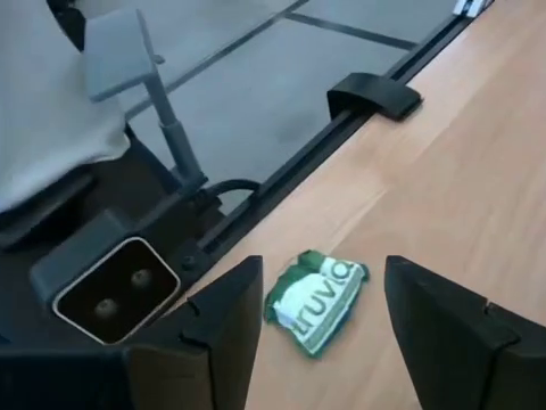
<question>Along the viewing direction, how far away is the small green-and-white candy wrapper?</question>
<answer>16.4 cm</answer>
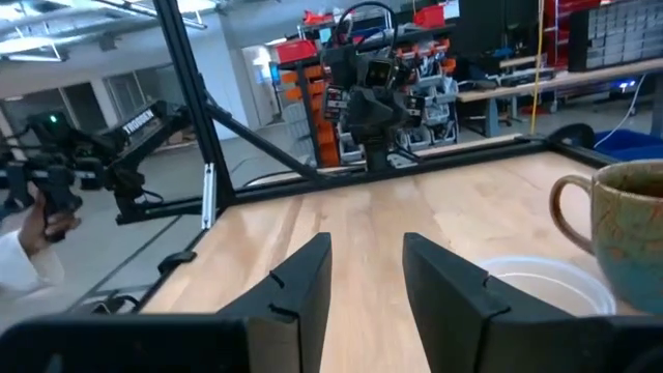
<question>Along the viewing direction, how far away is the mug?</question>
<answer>26.1 cm</answer>
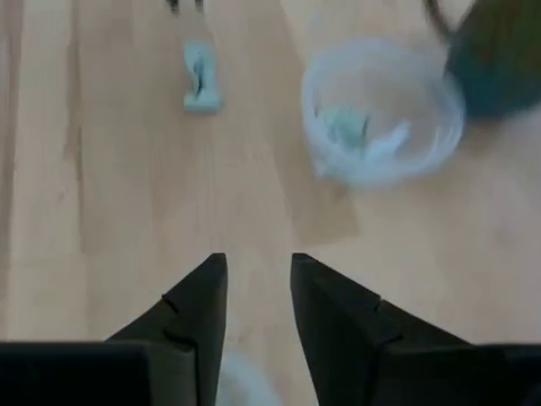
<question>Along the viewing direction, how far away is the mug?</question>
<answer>22.8 cm</answer>
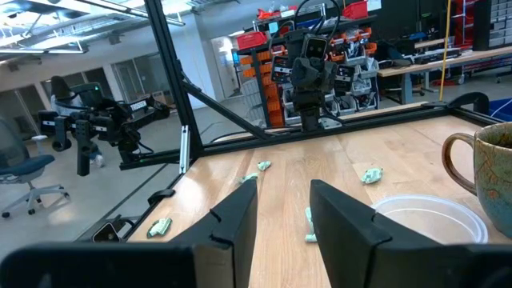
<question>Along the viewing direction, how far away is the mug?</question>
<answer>26.7 cm</answer>
